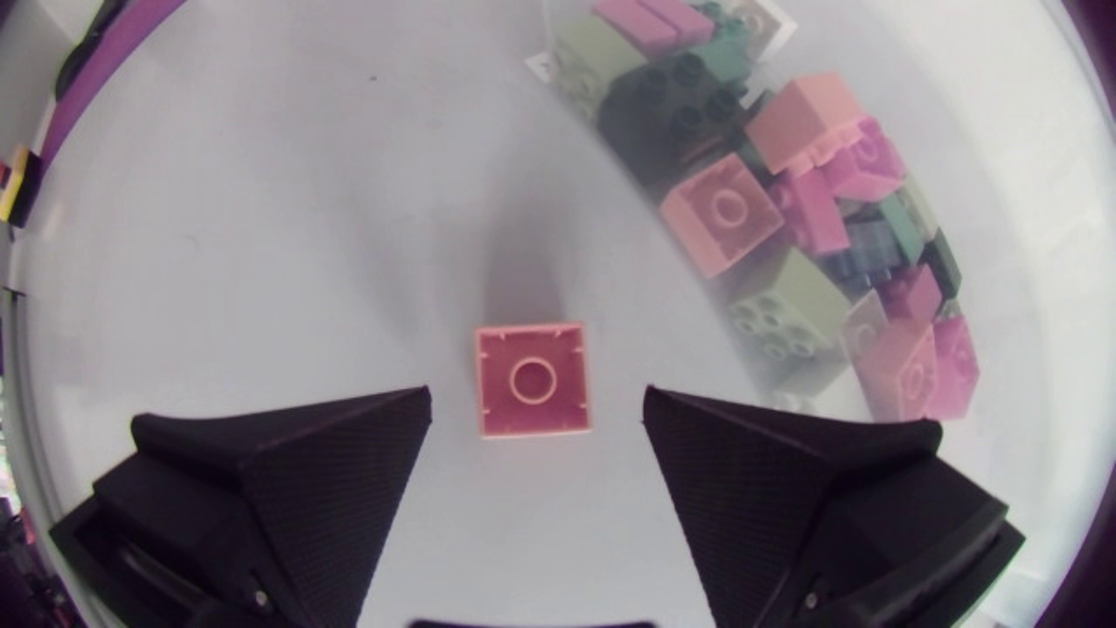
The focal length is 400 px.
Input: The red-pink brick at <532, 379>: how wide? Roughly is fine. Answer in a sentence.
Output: My estimate is 3 centimeters.
